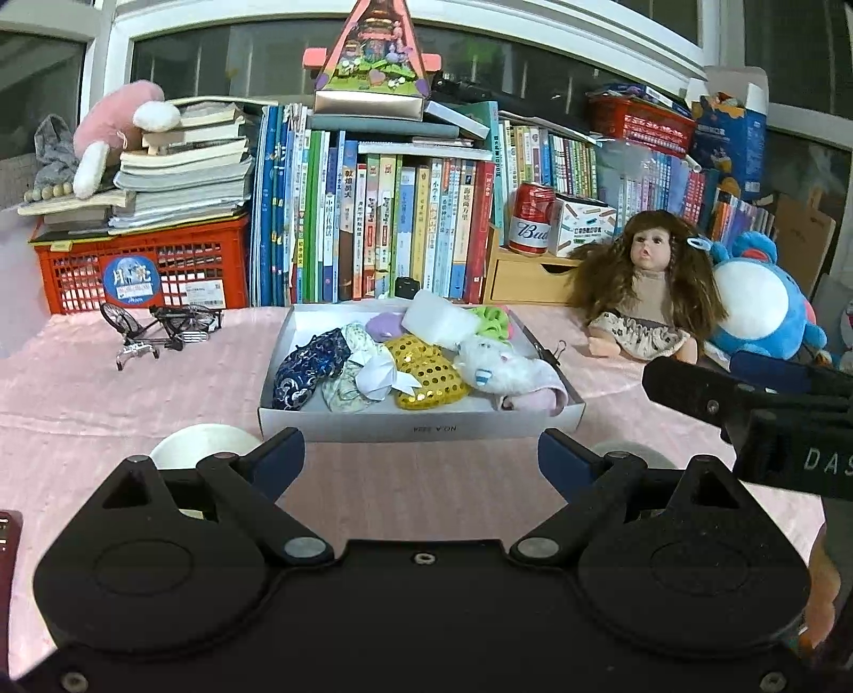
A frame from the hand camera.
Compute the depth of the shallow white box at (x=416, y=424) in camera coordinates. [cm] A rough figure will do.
It's about 33 cm away.
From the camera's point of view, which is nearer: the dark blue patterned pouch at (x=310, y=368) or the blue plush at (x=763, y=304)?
The dark blue patterned pouch is closest.
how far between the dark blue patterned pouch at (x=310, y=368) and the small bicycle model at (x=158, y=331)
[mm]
Roughly 292 mm.
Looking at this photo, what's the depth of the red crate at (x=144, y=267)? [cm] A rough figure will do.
Roughly 47 cm from the viewpoint.
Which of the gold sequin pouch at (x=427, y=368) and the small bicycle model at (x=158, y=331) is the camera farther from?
The small bicycle model is the more distant one.
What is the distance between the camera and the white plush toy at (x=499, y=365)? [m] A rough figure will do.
About 0.36 m from the camera.
